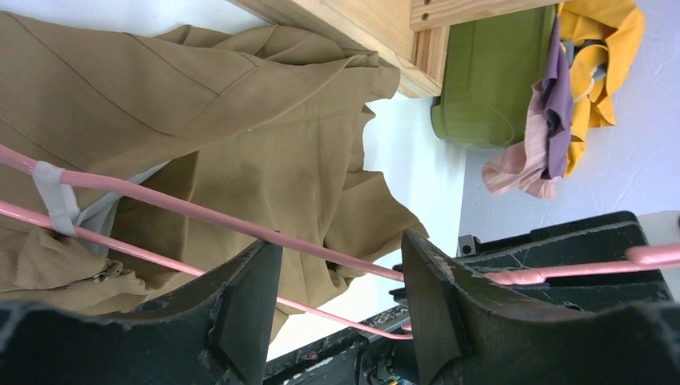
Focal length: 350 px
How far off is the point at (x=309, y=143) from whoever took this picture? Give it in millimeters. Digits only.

329

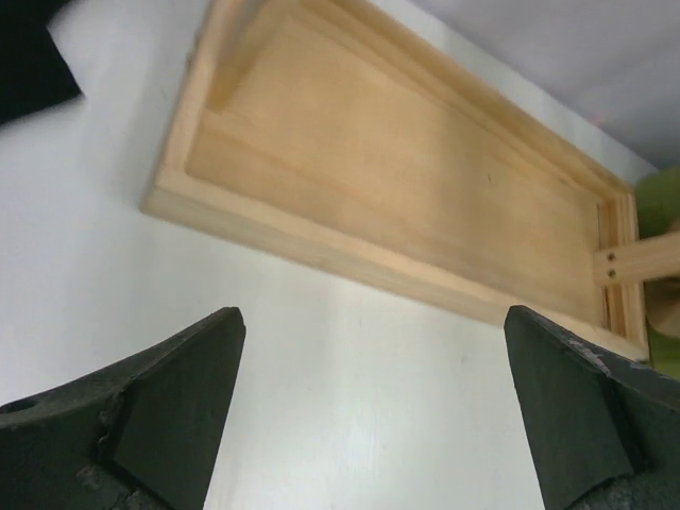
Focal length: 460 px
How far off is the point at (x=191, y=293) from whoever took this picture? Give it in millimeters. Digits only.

319

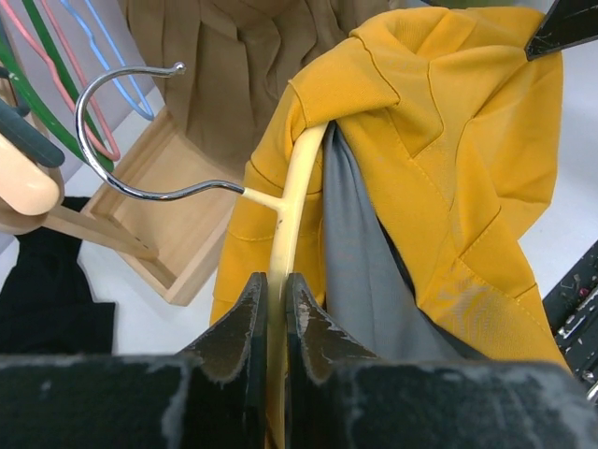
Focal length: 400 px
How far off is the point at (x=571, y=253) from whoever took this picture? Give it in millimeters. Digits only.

499

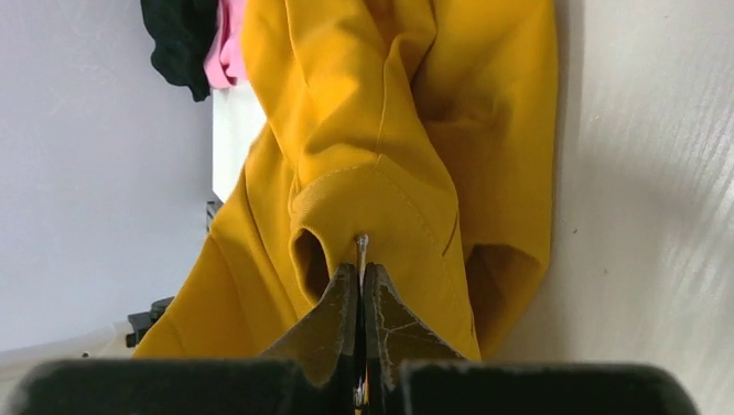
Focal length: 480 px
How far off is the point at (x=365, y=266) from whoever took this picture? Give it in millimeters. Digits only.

139

